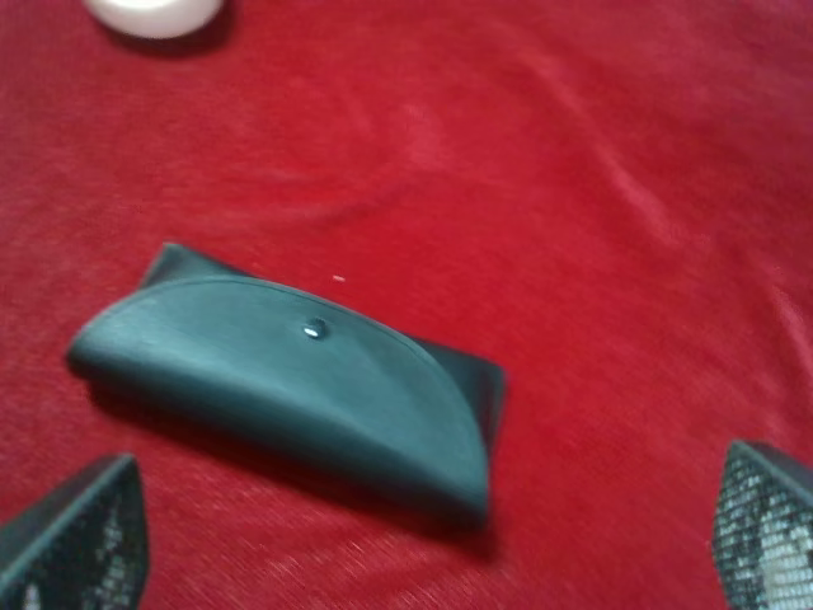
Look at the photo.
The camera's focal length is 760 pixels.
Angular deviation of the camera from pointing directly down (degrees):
21 degrees
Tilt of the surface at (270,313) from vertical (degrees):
78 degrees
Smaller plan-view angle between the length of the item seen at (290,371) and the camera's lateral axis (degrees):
20 degrees
